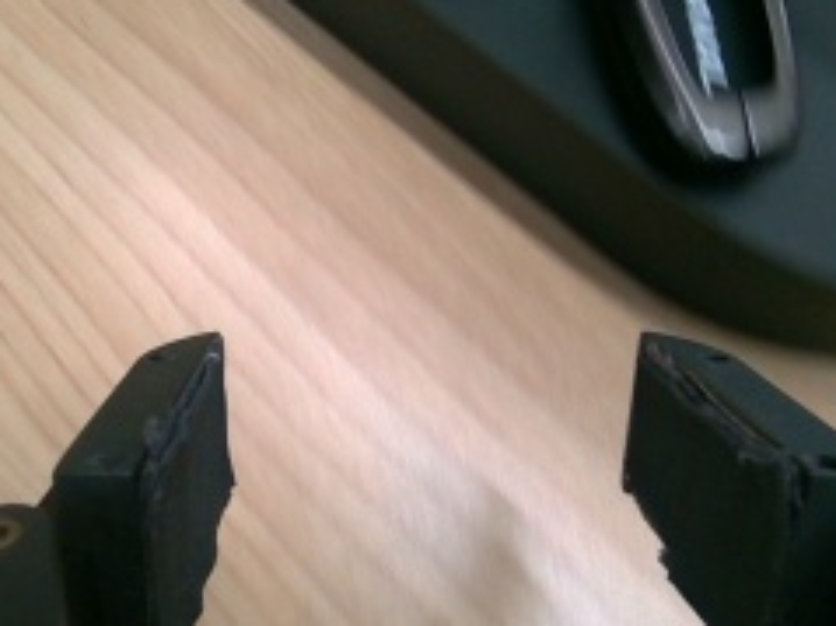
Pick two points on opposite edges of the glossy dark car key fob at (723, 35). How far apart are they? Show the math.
Physical span ≈ 3.6 cm
Endpoints: (631, 54), (785, 23)
Apparent span = √((785 − 631)² + (54 − 23)²) = 157 px
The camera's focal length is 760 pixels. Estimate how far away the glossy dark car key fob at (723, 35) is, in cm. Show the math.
Depth = focal length × physical span ÷ apparent span = 760 × 3.6 ÷ 157 = 17.4 cm
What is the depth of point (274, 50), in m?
0.188
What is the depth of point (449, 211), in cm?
17.2
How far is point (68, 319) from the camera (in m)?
0.160
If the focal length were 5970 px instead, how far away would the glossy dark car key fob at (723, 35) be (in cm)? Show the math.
Depth = focal length × physical span ÷ apparent span = 5970 × 3.6 ÷ 157 = 136.9 cm
